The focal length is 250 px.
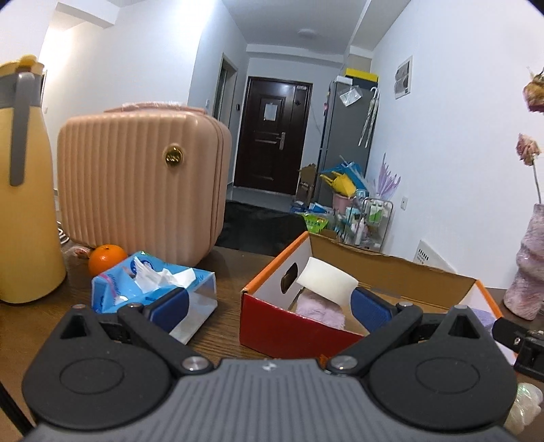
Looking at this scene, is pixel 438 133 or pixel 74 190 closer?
pixel 74 190

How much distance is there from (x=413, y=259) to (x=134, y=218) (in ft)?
4.849

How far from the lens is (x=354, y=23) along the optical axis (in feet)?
7.514

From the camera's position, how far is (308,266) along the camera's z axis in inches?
10.02

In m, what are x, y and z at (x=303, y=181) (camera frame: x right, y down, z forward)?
(0.541, -0.773, 4.209)

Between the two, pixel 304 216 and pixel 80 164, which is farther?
pixel 304 216

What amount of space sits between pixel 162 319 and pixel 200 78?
2916 mm

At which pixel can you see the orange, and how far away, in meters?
(107, 258), 0.286 meters

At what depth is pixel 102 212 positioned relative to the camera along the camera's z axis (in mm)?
334

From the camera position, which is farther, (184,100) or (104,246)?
(184,100)

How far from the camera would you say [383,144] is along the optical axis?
7.298 ft

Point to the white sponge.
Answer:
(327,284)

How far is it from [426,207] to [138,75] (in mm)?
2977

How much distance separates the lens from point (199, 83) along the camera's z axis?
2404 millimetres

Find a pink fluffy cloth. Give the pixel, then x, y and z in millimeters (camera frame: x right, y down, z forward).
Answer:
[320,310], at (47, 79, 229)

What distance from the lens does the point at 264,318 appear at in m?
0.229

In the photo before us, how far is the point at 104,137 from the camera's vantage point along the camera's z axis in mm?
296

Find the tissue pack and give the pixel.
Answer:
(153, 289)

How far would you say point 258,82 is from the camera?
4.094 metres

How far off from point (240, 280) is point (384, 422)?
35.9cm

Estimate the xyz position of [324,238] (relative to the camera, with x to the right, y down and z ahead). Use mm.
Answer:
(91, 18, 421)
